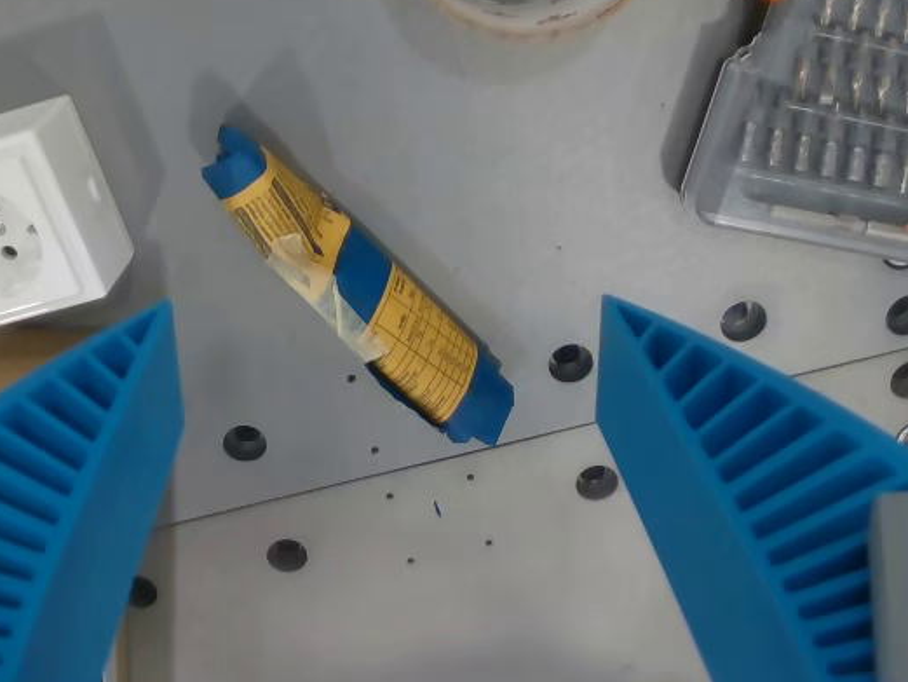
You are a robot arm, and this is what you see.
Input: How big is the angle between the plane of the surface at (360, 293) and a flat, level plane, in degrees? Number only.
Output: 48
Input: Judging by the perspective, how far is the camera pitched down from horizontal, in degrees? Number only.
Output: 63
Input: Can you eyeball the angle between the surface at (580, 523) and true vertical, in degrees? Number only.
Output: 90
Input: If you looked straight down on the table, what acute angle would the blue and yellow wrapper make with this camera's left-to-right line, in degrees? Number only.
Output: 48
